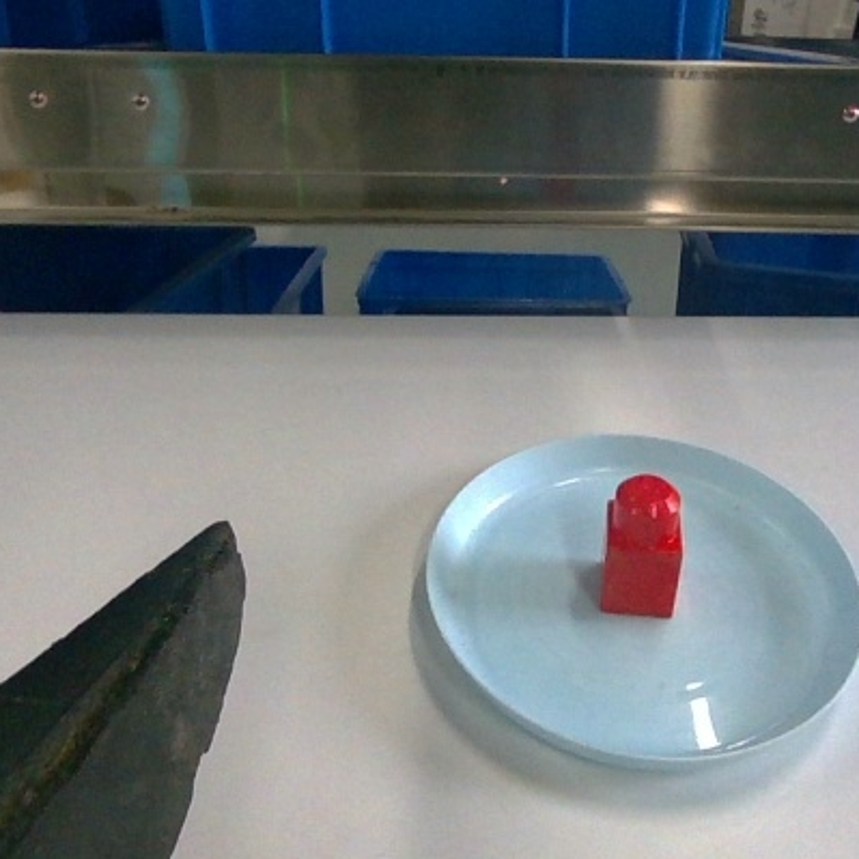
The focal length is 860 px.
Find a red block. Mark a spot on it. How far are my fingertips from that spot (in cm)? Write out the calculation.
Where the fingertips would meet: pixel (598, 558), depth ≈ 10.1 cm
Red block: pixel (644, 552), depth ≈ 34.6 cm
Ahead = object depth − fingertip depth = 34.6 − 10.1 = 24.5 cm
Right of the fingertips ≈ 4.0 cm
Down from the fingertips ≈ 5.3 cm
Total distance = √(ahead² + right² + down²) = √(24.5² + 4.0² + 5.3²) = 25.4 cm
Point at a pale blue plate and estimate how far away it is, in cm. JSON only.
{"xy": [765, 681], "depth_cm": 33.5}
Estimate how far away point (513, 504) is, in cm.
41.8
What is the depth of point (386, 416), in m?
0.491
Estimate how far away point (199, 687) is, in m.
0.087
